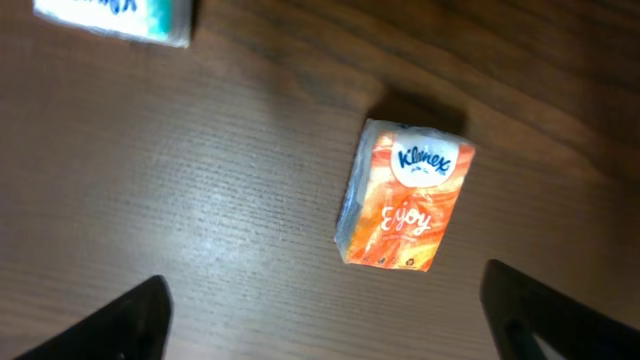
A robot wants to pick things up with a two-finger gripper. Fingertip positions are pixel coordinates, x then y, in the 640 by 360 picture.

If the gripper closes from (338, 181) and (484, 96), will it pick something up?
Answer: No

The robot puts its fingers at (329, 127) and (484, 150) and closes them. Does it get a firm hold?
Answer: Yes

